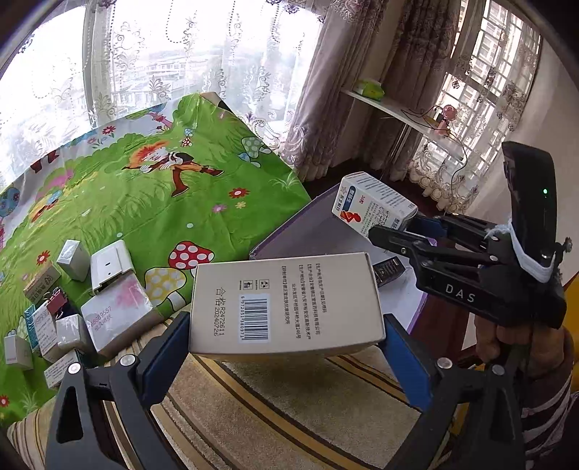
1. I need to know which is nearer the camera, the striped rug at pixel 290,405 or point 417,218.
The striped rug at pixel 290,405
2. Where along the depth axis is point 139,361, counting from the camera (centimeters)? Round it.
6cm
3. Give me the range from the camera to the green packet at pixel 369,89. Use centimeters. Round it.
82cm
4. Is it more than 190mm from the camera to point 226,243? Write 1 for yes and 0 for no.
1
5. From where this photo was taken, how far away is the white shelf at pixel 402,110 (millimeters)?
893mm
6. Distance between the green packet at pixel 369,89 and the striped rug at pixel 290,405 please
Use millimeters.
1195mm
